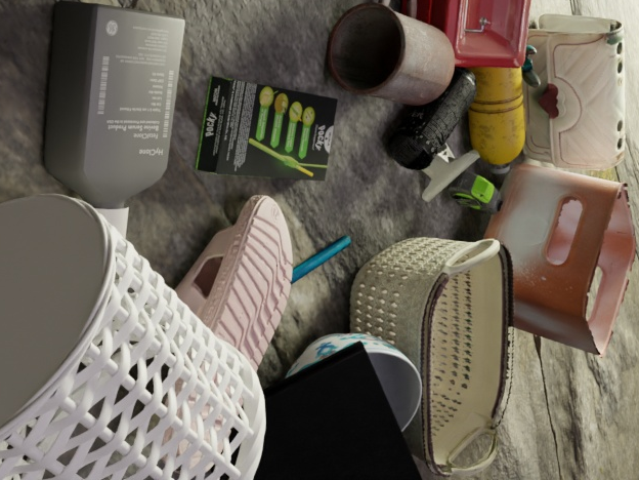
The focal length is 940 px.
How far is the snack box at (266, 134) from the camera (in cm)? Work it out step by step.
Edge pixels: (202, 121), (332, 142)
True size: about 11.9 cm
Size in the image = sqrt((332 - 202)^2 + (142 - 121)^2) = 132 px
Distance from the camera = focal length * true size / size in the image = 940 * 11.9 / 132 = 84.7 cm
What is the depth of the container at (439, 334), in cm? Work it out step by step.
Edge pixels: (430, 238), (432, 473)
True size: about 25.9 cm
Size in the image = sqrt((432 - 430)^2 + (473 - 238)^2) = 235 px
Distance from the camera = focal length * true size / size in the image = 940 * 25.9 / 235 = 103.6 cm
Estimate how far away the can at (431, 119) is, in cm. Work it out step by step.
Edge pixels: (463, 68), (404, 167)
True size: about 12.9 cm
Size in the image = sqrt((463 - 404)^2 + (167 - 68)^2) = 115 px
Distance from the camera = focal length * true size / size in the image = 940 * 12.9 / 115 = 105.4 cm
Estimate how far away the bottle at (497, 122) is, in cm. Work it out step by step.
Edge pixels: (497, 67), (497, 166)
True size: about 12.2 cm
Size in the image = 166 - 67 = 99 px
Distance from the camera = focal length * true size / size in the image = 940 * 12.2 / 99 = 115.8 cm
